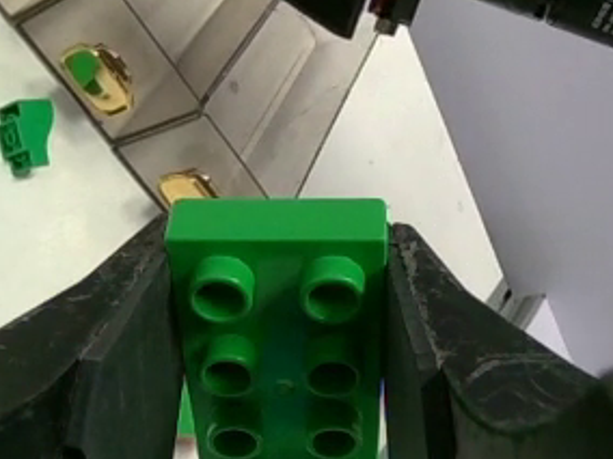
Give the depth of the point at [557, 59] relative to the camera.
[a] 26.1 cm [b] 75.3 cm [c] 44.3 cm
[b]

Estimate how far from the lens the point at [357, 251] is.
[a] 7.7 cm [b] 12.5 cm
[b]

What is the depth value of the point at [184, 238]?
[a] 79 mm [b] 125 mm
[b]

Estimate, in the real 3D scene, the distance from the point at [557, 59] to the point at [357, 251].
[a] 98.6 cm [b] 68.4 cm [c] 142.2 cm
[b]

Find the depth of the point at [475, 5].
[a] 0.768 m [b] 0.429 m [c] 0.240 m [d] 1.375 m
[a]

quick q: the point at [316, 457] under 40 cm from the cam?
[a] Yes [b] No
[a]

